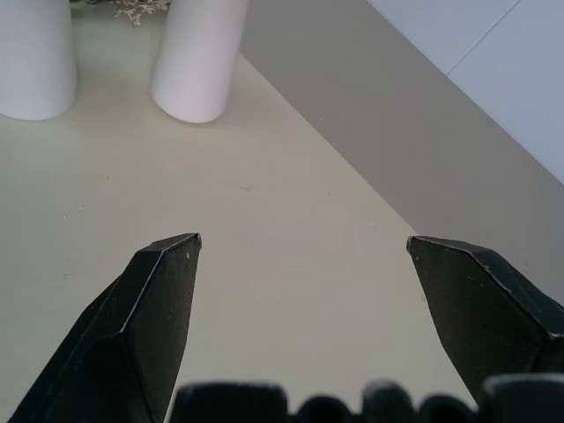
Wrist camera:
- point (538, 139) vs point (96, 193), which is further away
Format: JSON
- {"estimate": "point (538, 139)"}
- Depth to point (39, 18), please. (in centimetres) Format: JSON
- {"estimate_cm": 24.6}
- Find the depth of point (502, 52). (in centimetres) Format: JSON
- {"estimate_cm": 59.5}
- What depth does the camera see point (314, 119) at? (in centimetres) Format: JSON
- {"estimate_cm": 48.9}
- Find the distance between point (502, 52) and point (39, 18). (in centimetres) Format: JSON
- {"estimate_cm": 67.3}
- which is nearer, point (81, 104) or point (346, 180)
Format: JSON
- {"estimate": "point (81, 104)"}
